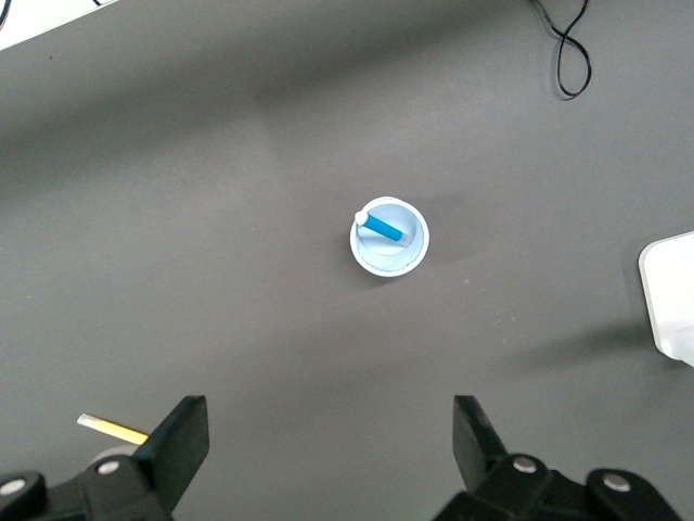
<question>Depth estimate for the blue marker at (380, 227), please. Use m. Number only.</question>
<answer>0.50</answer>
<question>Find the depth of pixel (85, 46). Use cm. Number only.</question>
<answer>57</answer>
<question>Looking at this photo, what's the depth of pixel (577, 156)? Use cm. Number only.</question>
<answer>55</answer>
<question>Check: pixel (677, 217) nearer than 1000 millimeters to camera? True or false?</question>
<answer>True.</answer>
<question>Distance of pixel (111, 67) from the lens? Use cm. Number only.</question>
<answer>57</answer>
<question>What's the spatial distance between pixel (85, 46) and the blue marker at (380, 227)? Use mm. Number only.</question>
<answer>479</answer>
